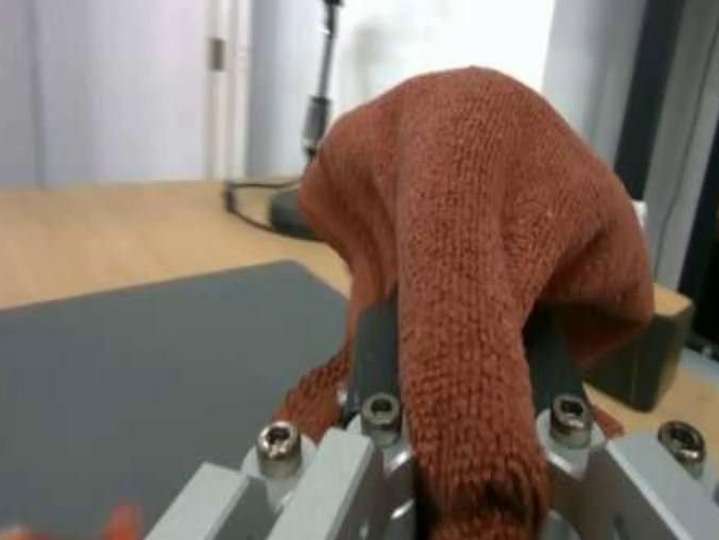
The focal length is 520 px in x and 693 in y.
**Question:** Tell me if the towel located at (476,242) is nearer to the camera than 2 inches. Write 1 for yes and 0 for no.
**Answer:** 0

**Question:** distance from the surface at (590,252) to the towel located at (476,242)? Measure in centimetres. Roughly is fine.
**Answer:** About 5 centimetres

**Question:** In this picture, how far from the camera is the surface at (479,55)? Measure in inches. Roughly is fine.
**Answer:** About 30 inches

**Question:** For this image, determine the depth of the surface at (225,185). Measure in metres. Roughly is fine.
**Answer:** About 0.93 metres

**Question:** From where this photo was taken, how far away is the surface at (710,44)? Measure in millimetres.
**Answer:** About 852 millimetres

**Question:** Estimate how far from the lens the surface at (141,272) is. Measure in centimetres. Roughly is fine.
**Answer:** About 59 centimetres

